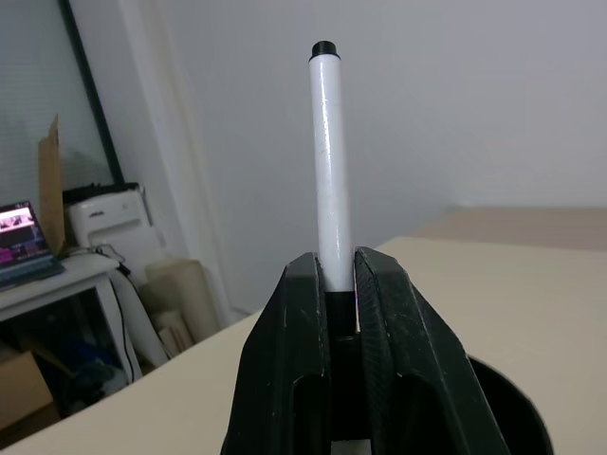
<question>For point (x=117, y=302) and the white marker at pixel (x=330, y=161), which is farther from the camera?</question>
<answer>point (x=117, y=302)</answer>
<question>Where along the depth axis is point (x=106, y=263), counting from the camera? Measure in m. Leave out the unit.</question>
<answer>0.983</answer>
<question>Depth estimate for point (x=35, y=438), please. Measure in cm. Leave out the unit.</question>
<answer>30.9</answer>
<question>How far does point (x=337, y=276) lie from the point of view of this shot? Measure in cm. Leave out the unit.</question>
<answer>9.0</answer>
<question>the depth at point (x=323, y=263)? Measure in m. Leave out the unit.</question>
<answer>0.092</answer>
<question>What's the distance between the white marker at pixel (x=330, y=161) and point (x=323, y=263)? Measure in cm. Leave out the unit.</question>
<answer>2.7</answer>
